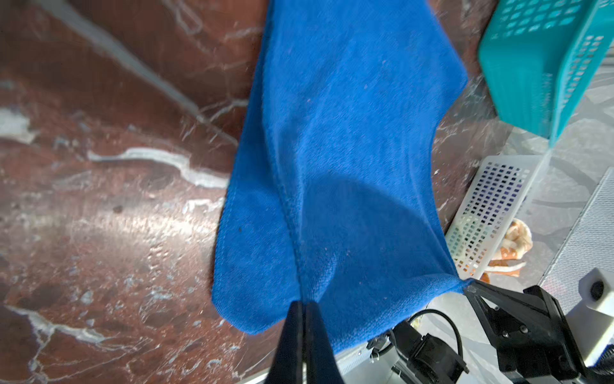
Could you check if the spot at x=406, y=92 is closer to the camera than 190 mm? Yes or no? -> no
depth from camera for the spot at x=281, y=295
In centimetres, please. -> around 23.9 cm
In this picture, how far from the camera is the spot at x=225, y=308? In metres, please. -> around 0.191 m
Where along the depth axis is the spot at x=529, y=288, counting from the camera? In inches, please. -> around 11.0 in
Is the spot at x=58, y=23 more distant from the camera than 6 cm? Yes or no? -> yes
